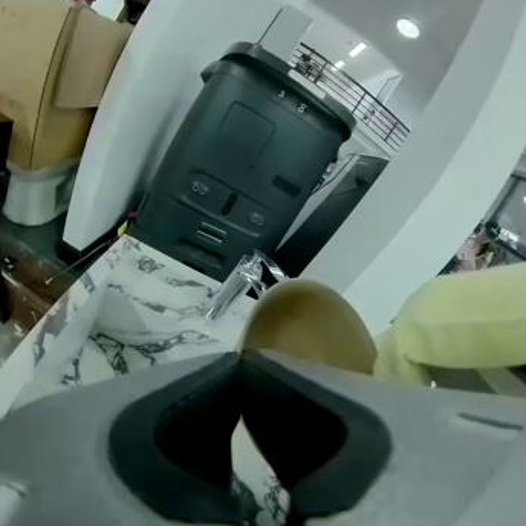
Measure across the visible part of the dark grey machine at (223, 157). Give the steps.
Real span ≈ 52.0 cm
Opposite edges: (179, 129), (301, 207)
Span in the image = √((301 - 179)² + (207 - 129)²) = 145 px
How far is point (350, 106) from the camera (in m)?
5.07
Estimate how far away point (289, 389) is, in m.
0.07
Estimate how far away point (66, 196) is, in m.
1.00
